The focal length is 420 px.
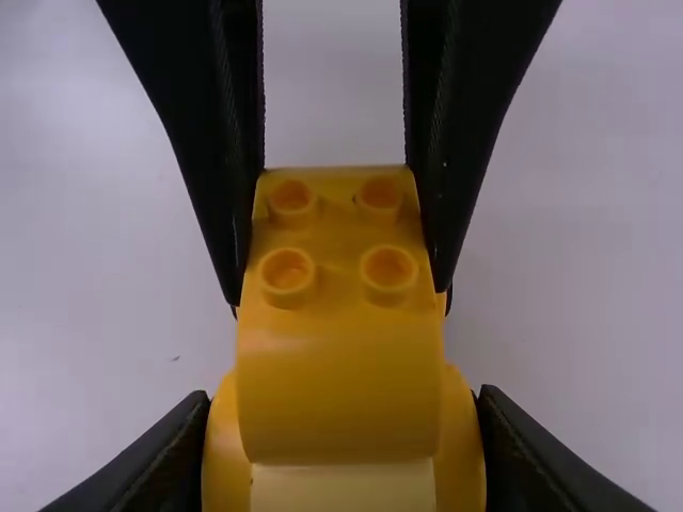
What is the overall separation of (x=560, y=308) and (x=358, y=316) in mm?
86

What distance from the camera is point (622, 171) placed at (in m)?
0.162

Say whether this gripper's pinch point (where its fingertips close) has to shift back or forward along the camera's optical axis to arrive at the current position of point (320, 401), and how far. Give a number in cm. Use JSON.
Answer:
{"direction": "back", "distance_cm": 2.6}

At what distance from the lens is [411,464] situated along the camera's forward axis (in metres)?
0.074

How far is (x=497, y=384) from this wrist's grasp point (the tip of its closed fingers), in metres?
0.047

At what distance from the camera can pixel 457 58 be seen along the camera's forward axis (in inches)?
2.45

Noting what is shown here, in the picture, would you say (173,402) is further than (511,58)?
Yes

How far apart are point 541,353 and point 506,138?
96mm

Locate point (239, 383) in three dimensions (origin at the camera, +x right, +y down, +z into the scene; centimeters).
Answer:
(-1.7, 2.1, 7.0)

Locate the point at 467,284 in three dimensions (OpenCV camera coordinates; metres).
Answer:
(0.040, 0.008, 0.135)

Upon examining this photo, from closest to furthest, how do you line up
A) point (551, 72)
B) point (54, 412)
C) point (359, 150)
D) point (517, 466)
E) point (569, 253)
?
point (517, 466), point (54, 412), point (569, 253), point (359, 150), point (551, 72)

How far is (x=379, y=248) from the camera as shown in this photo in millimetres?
77

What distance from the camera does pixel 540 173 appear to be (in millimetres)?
163

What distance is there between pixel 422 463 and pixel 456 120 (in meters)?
0.060

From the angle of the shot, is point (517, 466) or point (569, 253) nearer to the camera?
point (517, 466)

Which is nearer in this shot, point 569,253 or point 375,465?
point 375,465

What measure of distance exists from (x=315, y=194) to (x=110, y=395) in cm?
8.6

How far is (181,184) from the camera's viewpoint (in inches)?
6.53

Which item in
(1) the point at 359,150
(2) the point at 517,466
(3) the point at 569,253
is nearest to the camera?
(2) the point at 517,466

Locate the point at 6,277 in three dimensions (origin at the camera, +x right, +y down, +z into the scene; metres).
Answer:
(-0.115, 0.006, 0.142)

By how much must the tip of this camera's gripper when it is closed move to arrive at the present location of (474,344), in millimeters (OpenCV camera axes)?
(38, -10, 28)

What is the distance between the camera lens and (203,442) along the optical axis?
6.9 cm

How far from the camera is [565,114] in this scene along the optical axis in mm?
183

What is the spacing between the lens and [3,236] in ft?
0.502

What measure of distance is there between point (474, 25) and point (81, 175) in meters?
0.168

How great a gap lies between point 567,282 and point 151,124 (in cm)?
18.2

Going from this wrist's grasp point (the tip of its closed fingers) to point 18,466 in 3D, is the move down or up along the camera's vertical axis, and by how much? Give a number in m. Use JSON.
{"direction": "down", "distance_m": 0.018}
